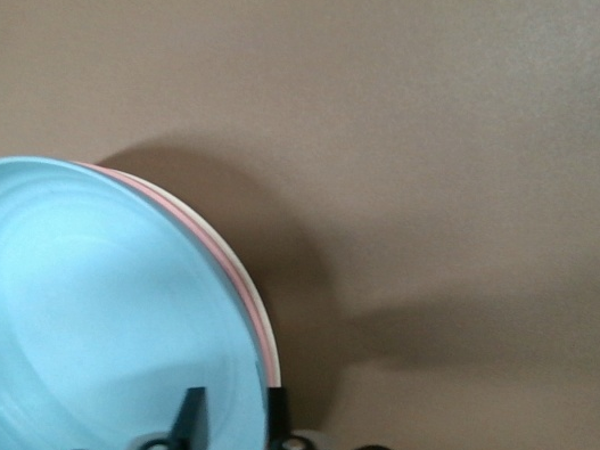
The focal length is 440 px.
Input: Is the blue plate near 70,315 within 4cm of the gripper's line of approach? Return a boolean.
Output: False
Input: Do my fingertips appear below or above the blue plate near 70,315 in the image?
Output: Below
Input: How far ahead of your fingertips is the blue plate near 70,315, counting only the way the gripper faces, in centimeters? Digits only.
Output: 6.1
